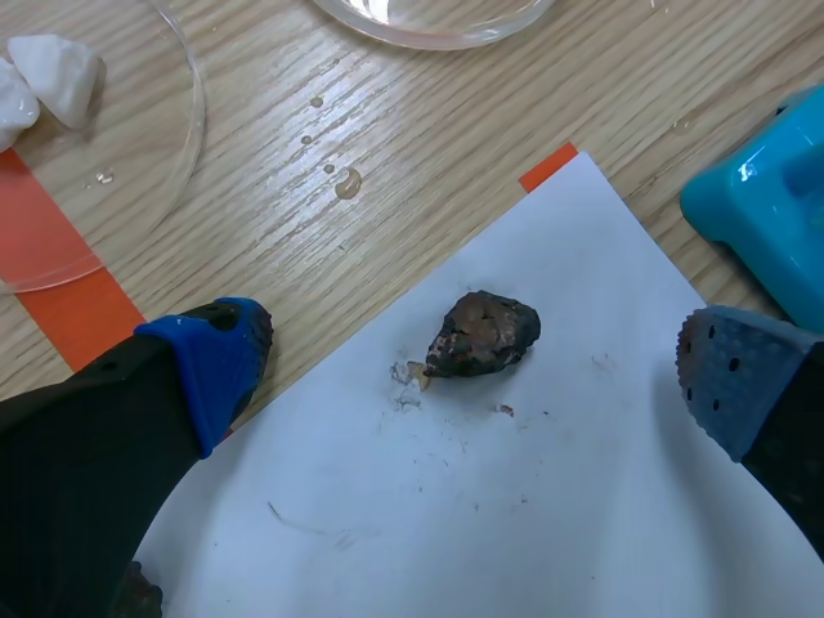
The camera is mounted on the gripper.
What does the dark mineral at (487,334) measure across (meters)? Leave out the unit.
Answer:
0.024
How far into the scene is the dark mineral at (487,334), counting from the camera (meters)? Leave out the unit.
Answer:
0.108
